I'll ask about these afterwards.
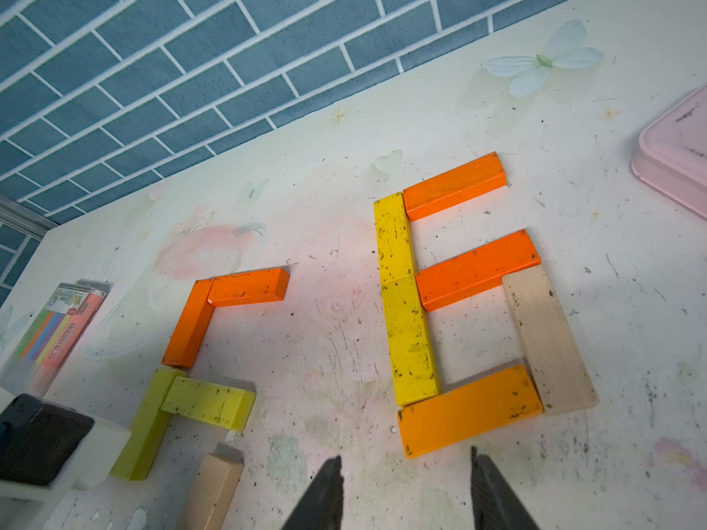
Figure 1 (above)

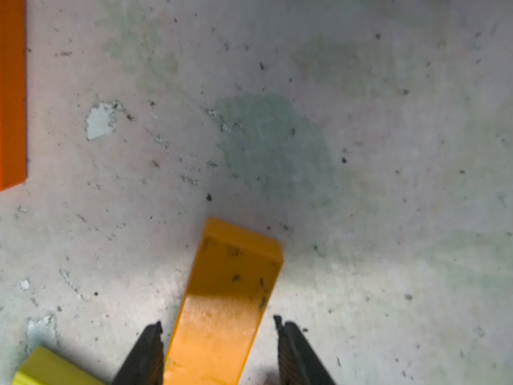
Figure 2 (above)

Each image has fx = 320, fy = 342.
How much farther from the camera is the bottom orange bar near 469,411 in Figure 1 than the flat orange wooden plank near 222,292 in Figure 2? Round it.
0.09 metres
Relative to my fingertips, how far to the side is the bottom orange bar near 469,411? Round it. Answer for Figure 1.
0.04 metres right
